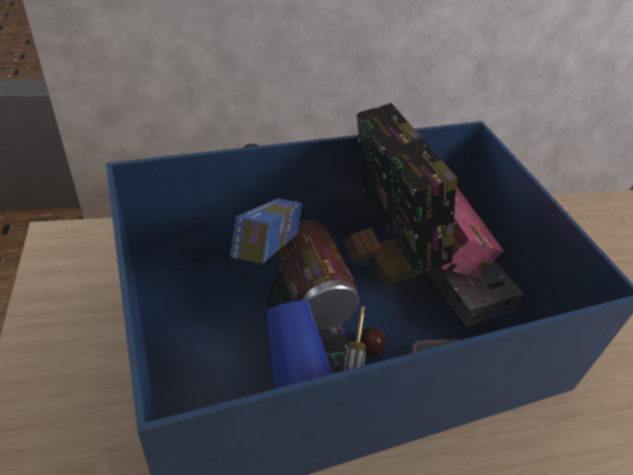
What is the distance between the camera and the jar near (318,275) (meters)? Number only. 0.730
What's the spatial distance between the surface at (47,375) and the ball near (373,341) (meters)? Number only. 0.452
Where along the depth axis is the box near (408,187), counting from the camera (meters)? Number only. 0.695
